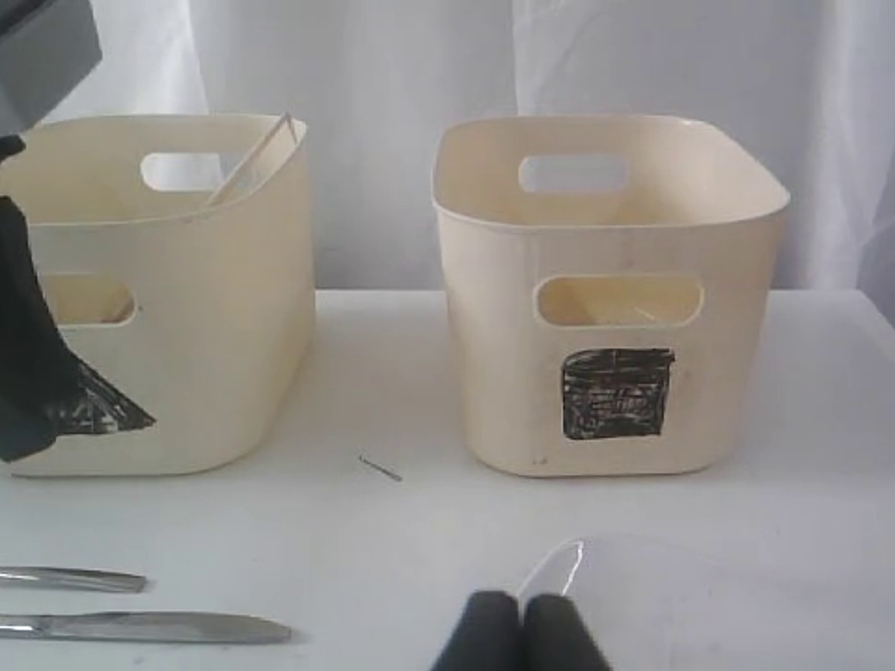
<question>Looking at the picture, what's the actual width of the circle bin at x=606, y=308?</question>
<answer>144 mm</answer>
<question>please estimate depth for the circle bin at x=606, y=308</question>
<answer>513 mm</answer>
